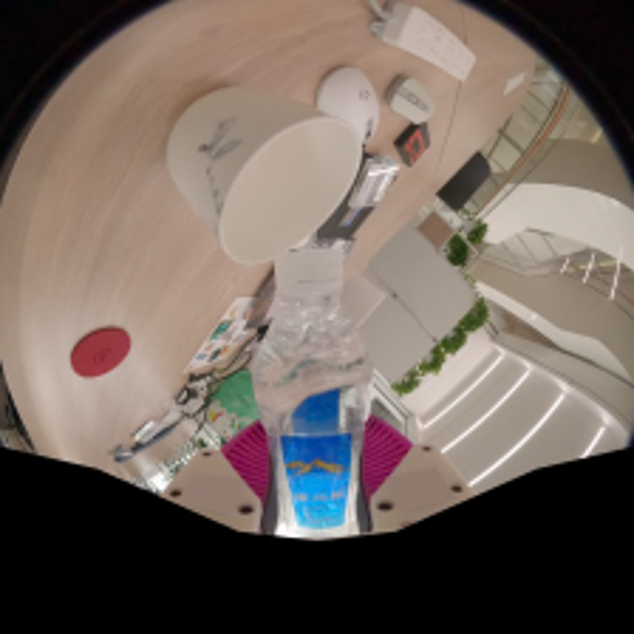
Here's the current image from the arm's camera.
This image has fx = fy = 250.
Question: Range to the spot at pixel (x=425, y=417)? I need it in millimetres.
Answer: 6989 mm.

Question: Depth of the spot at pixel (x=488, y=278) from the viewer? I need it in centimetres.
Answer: 564.0 cm.

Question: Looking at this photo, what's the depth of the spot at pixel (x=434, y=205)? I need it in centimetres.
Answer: 294.0 cm.

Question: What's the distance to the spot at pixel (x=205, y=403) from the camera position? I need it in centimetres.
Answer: 68.5 cm.

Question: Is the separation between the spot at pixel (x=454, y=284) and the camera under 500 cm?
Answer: Yep.

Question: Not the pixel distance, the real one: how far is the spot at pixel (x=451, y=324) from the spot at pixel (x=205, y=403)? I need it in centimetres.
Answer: 287.7 cm.

